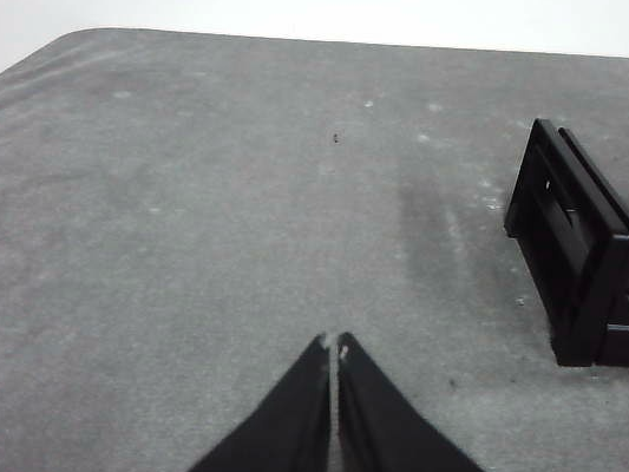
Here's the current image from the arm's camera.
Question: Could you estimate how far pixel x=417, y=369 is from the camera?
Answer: From the lens, pixel x=417, y=369 is about 25.6 centimetres away.

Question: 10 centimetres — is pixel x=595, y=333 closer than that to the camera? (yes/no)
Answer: No.

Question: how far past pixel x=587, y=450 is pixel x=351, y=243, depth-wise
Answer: Seen from the camera, pixel x=351, y=243 lies further off than pixel x=587, y=450 by about 11.3 centimetres.

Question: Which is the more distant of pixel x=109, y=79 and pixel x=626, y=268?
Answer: Depth comparison of pixel x=109, y=79 and pixel x=626, y=268: the farther is pixel x=109, y=79.

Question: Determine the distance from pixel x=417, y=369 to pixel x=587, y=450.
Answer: The direct distance between pixel x=417, y=369 and pixel x=587, y=450 works out to 7.7 centimetres.

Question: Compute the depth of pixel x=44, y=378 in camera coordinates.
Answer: The depth of pixel x=44, y=378 is 25.1 centimetres.

